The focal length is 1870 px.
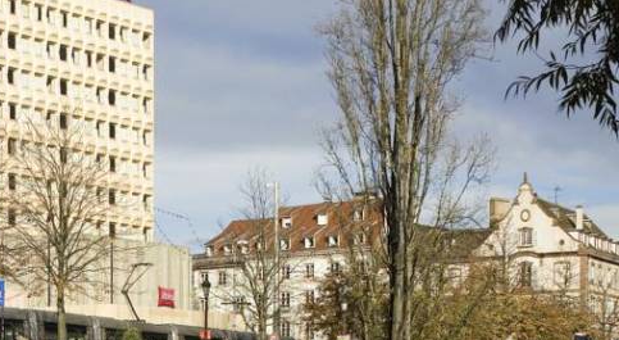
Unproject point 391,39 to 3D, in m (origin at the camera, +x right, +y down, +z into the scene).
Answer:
(3.09, -4.92, 70.51)

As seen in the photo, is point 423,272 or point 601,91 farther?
point 423,272

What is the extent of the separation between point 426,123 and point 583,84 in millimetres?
49366

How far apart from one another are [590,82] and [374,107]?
50065 mm

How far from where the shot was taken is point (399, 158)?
228 ft

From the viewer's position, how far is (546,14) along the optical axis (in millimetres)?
20774

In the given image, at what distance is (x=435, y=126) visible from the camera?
7053cm

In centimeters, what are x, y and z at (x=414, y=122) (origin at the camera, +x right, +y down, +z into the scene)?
(394, -178, 7022)

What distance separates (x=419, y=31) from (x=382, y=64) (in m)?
1.88

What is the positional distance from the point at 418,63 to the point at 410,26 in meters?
1.43

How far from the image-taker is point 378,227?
76.9 m

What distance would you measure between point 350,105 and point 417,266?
6.77 metres

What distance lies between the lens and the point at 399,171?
69.6 m

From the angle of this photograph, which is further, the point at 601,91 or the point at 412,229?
the point at 412,229

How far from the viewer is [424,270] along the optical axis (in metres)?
75.2

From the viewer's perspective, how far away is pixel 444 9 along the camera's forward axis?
70.7m

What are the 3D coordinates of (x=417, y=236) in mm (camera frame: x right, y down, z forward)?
(4048, 2506, 70280)

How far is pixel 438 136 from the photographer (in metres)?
70.7

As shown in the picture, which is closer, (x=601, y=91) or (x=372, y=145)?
(x=601, y=91)

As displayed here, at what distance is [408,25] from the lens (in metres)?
70.5

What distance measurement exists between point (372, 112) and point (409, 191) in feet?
11.5
